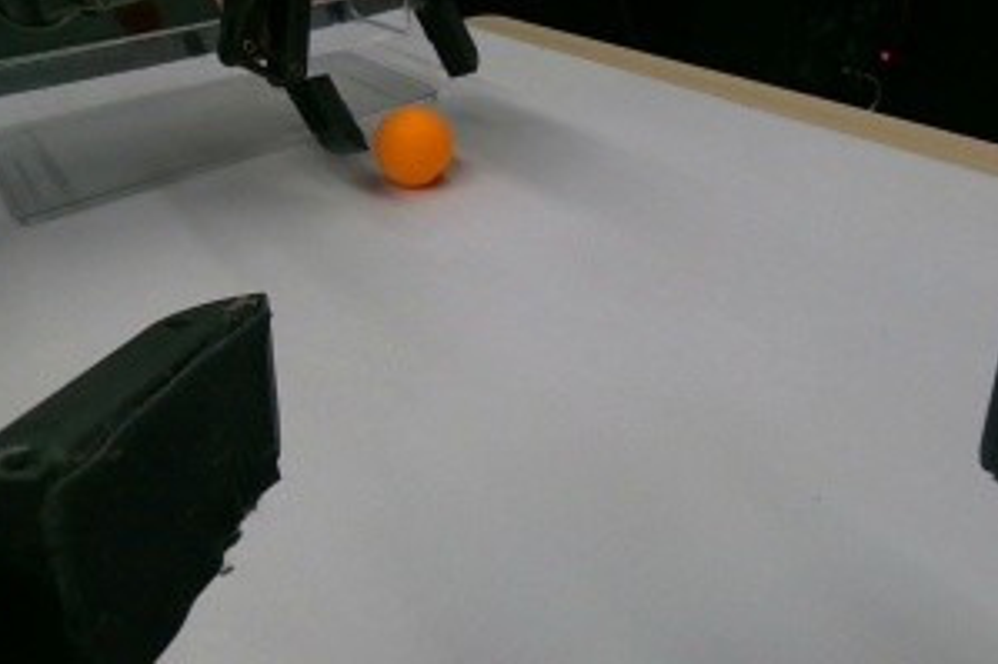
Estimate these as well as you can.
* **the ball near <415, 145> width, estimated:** 40 mm
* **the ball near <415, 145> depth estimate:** 360 mm
